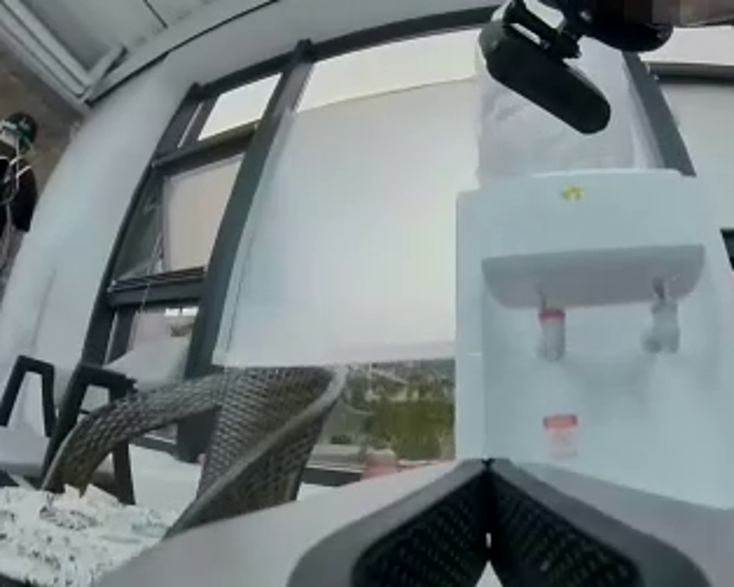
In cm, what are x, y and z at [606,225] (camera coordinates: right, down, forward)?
(23.7, -7.1, 29.6)

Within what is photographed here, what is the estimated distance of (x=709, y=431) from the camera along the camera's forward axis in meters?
0.21

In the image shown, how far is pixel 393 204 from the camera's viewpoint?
1273 millimetres

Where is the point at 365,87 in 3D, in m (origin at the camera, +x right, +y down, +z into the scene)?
(-0.050, -1.010, 1.637)

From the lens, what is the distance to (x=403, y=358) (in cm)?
106.4

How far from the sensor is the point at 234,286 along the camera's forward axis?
142.0 centimetres

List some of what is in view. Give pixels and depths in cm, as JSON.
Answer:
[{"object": "taps", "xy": [548, 328], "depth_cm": 27.9}]

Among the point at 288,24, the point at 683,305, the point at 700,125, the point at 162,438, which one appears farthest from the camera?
the point at 288,24

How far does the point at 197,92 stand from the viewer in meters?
2.26

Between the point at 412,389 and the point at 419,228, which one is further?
the point at 419,228

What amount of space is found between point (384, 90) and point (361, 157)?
1.454 ft

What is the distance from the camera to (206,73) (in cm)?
216.5

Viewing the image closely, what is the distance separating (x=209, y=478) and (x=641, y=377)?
2.368 ft

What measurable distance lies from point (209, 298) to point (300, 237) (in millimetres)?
407

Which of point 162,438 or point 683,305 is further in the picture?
point 162,438

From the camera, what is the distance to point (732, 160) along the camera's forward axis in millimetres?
742

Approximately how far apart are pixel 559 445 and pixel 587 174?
0.958 ft

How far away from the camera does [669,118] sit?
84.0 cm
